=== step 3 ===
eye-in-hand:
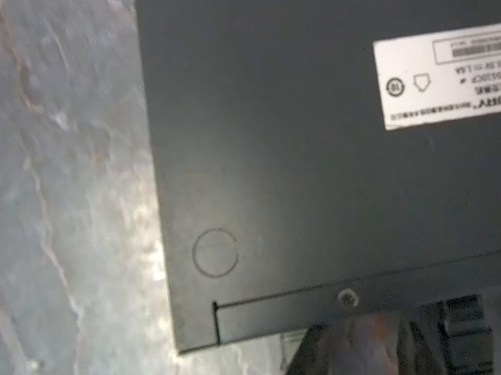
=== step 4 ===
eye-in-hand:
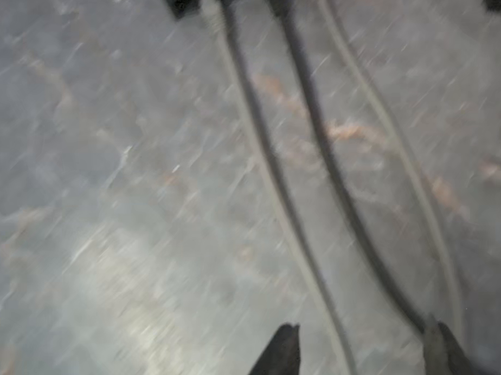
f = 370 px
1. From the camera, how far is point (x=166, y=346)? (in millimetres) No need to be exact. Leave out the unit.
243
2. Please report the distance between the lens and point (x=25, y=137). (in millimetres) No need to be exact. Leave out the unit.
287
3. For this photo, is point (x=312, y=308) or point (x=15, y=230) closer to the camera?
point (x=312, y=308)
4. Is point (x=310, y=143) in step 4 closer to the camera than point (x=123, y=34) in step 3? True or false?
false
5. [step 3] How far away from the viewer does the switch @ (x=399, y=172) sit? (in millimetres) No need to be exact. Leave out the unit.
88
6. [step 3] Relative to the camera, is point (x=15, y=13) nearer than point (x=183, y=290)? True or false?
false
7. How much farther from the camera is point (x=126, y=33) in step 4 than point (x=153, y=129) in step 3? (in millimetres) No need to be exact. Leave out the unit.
188
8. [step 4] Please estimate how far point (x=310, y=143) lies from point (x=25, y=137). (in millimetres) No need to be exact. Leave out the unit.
183
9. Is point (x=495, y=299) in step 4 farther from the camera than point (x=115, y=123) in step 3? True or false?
true
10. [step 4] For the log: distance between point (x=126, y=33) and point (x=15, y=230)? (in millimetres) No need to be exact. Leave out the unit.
136
